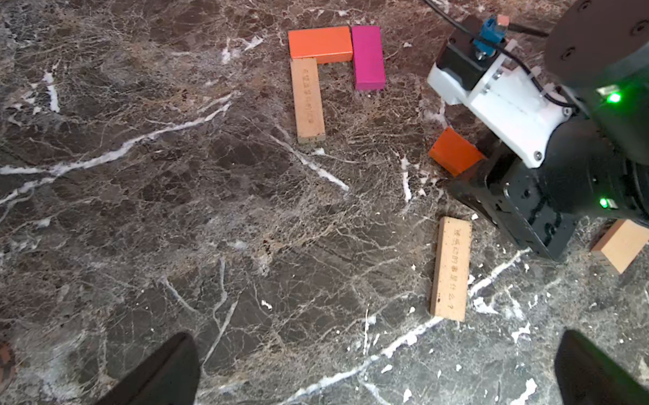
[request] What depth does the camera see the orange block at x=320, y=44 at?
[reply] roughly 340 millimeters
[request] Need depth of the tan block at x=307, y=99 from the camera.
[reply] roughly 330 millimeters
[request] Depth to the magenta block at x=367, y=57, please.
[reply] roughly 338 millimeters
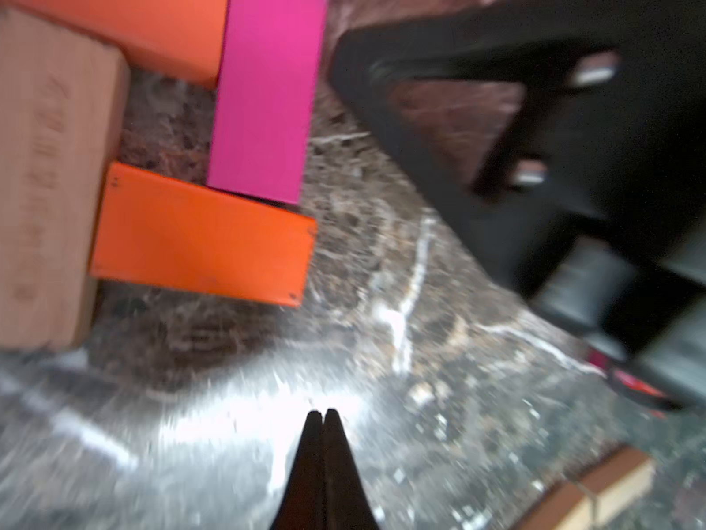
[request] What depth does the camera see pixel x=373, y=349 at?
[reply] roughly 138 millimeters
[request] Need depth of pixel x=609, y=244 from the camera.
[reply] roughly 67 millimeters
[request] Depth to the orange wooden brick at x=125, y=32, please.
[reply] roughly 68 millimeters
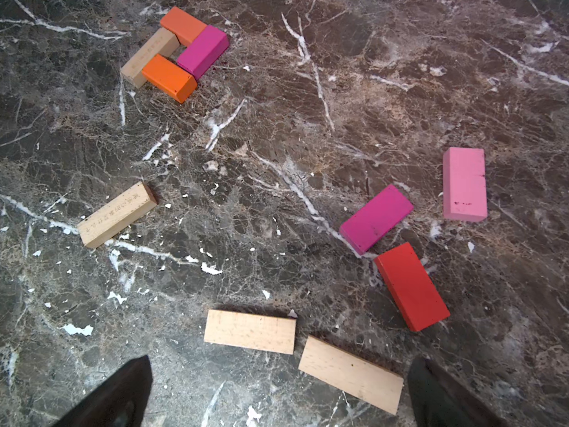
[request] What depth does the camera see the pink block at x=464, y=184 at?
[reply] roughly 236 millimeters
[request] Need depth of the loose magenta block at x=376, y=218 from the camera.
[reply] roughly 234 millimeters
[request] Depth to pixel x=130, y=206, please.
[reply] roughly 258 millimeters
